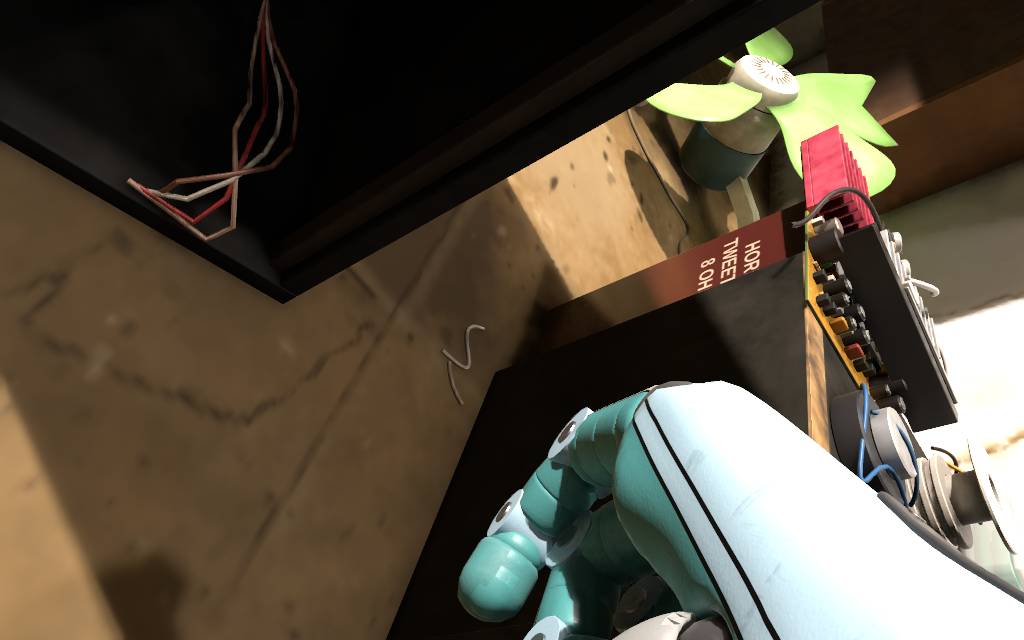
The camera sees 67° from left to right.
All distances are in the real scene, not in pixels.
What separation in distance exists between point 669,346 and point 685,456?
0.277 metres

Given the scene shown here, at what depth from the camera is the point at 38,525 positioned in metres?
0.260

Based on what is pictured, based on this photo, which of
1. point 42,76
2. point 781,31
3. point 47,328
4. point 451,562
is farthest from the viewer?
point 781,31

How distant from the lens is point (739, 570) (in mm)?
94

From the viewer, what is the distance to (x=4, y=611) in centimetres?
24.4

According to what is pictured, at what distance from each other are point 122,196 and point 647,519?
10.94 inches

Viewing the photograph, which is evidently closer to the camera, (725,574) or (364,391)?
(725,574)

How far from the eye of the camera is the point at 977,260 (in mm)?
823

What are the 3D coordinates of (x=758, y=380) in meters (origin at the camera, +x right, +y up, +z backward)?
(0.104, -0.026, -0.329)

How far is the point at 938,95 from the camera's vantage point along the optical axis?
0.888 m

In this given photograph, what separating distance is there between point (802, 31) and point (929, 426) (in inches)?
51.17

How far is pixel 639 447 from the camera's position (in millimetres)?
130

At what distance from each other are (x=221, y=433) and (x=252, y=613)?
73 millimetres

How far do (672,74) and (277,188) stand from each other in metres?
0.210

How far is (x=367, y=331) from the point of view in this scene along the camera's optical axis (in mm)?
412

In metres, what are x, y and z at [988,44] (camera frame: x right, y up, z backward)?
(0.553, 0.320, -0.904)

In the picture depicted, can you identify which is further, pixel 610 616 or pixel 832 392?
pixel 832 392

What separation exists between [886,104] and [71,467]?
3.148 ft

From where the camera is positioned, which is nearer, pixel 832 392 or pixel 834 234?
pixel 832 392

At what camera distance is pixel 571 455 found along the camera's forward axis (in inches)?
6.98

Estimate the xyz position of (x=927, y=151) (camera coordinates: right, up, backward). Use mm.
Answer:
(492, 199, -923)

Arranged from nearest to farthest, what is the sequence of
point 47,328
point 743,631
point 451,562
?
1. point 743,631
2. point 47,328
3. point 451,562

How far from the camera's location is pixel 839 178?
407mm
